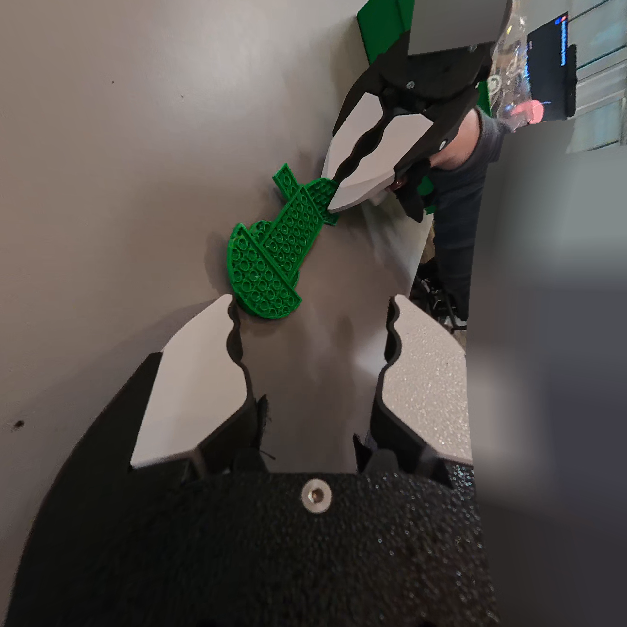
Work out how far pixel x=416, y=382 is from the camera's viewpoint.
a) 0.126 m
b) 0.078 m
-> b
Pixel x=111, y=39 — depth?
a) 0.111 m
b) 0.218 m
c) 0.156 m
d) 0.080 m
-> a
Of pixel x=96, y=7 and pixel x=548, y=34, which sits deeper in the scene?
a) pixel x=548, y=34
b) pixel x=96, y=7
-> a
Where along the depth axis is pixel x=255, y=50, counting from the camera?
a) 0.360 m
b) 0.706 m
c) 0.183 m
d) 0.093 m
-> c
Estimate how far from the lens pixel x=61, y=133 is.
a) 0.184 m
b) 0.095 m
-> b
